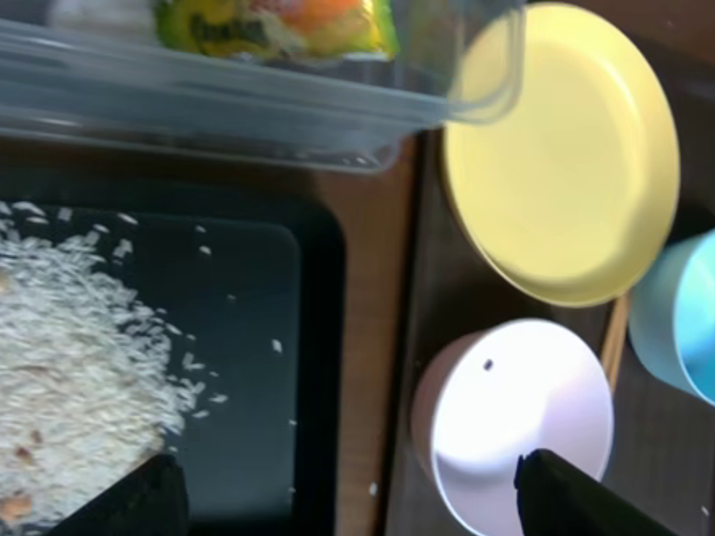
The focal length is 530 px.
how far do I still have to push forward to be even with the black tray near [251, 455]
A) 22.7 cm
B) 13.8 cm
B
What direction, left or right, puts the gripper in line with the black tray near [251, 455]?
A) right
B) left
B
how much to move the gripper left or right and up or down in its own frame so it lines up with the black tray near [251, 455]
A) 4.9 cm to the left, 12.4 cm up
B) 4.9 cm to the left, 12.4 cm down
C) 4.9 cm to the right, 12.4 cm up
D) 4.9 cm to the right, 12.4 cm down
B
